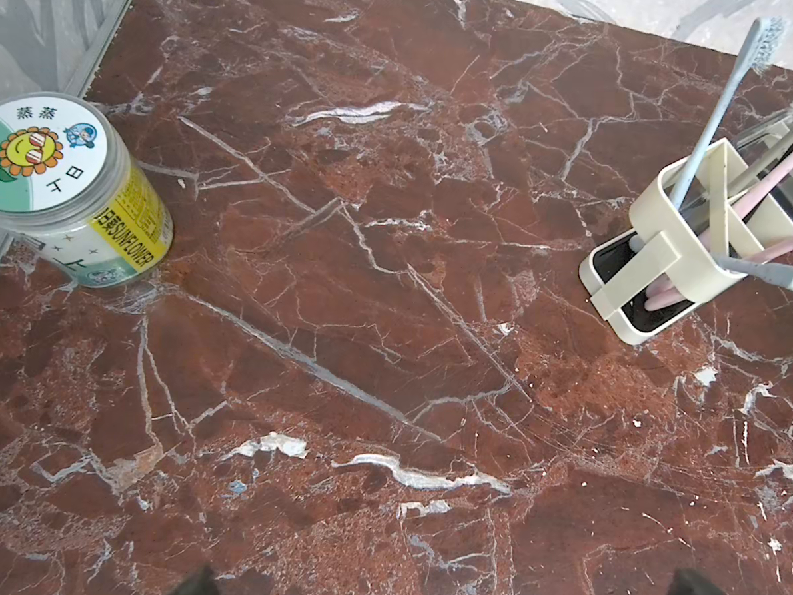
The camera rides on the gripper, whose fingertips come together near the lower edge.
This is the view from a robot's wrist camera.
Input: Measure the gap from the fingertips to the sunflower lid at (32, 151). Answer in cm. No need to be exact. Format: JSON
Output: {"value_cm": 32}
